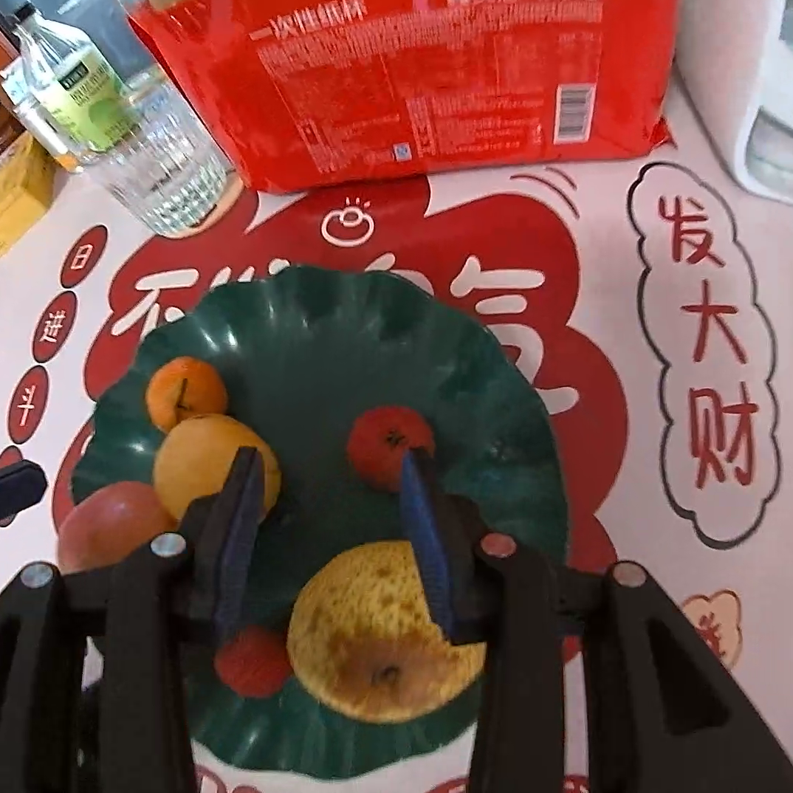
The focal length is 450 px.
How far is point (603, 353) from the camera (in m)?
0.185
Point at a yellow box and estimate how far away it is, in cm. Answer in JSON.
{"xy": [19, 181], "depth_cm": 37.8}
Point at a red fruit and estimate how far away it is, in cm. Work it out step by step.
Pixel: (385, 434)
Edge pixels: (358, 474), (418, 413)
Size in the image = √((418 - 358)² + (474 - 413)²) = 86 px
Physical size ≈ 3.4 cm
Distance from the camera = focal length × physical size / size in the image = 450 × 3.4 / 86 = 17.8 cm
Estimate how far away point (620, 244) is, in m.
0.203
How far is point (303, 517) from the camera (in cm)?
19.0
